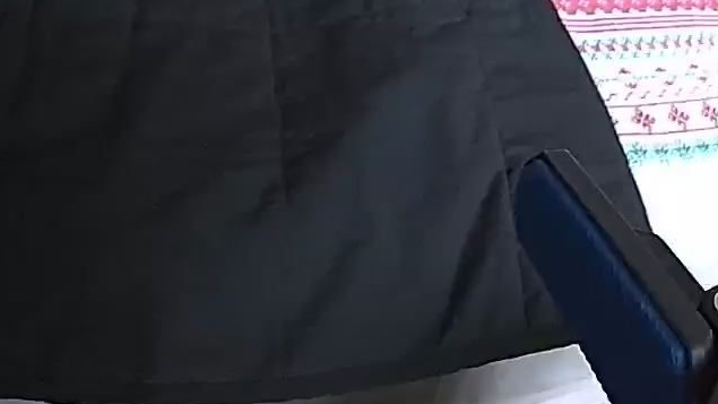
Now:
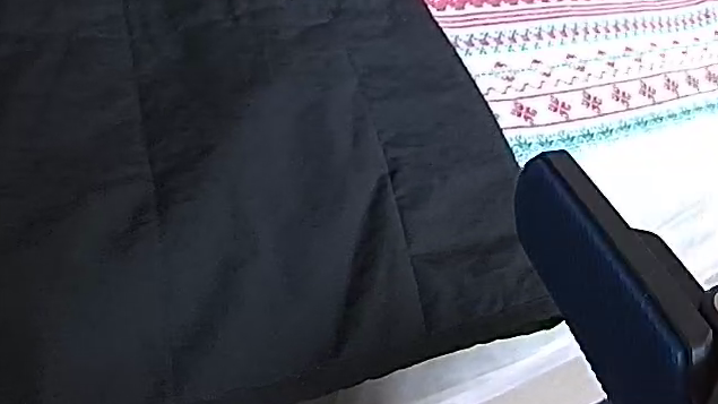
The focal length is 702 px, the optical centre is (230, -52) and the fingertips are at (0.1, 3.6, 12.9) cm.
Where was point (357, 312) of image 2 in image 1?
[463, 302]
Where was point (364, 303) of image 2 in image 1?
[470, 294]
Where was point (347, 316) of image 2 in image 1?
[453, 305]
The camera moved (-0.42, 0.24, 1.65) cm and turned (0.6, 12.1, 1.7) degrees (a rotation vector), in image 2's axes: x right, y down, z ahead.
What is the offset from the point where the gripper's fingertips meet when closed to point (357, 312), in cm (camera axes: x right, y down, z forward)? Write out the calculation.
Same point in image 1: (463, 302)
Lens distortion: too large to triangulate
Depth by eye: about 22.5 cm
Right of the camera: about 4.6 cm
Down from the camera: about 13.1 cm
From the fingertips = (right, down, depth) - fingertips = (4.6, 13.1, 22.5) - (0.1, 3.6, 12.9) = (4.5, 9.5, 9.6) cm
If I closed now, would that point be between the fingertips? no
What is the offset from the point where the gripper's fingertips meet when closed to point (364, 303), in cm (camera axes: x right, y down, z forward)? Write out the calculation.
Same point in image 1: (470, 294)
Lens distortion: too large to triangulate
Depth by eye: about 22.8 cm
Right of the camera: about 4.9 cm
Down from the camera: about 12.9 cm
From the fingertips = (right, down, depth) - fingertips = (4.9, 12.9, 22.8) - (0.1, 3.6, 12.9) = (4.8, 9.3, 9.9) cm
If I closed now, would that point be between the fingertips? no
